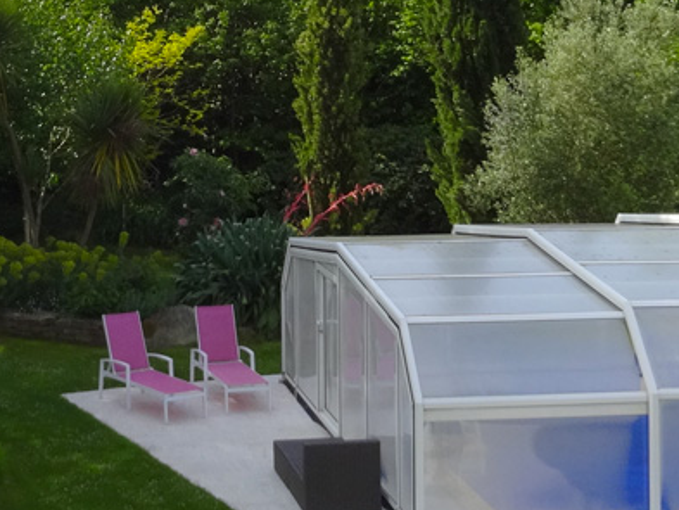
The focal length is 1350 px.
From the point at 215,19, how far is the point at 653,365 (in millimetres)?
15832

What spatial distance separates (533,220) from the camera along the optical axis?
17.2 m

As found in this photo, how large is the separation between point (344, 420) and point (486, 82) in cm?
894

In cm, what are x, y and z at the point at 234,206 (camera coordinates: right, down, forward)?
(-165, -75, 2099)

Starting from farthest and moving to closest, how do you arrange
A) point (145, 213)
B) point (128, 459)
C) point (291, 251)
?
point (145, 213) → point (291, 251) → point (128, 459)

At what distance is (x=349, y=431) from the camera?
41.1ft

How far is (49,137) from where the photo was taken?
65.0 feet

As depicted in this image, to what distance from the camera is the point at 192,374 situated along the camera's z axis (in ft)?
48.1

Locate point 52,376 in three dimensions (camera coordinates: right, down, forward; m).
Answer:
(-3.27, 1.38, 15.32)

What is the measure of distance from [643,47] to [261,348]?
5935mm

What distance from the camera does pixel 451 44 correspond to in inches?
806

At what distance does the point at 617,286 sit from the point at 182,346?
712cm

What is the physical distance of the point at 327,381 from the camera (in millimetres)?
13485

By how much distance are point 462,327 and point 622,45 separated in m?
7.20

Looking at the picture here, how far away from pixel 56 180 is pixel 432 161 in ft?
19.1

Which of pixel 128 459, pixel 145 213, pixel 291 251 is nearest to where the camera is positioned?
pixel 128 459

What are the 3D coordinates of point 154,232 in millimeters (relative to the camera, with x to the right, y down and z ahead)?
(-3039, -366, 22028)

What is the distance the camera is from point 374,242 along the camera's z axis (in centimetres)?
1298

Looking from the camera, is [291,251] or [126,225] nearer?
[291,251]

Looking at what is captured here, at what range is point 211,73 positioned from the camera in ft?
80.0

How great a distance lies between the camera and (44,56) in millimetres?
19380

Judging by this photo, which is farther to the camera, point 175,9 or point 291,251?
point 175,9

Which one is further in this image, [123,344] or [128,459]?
[123,344]
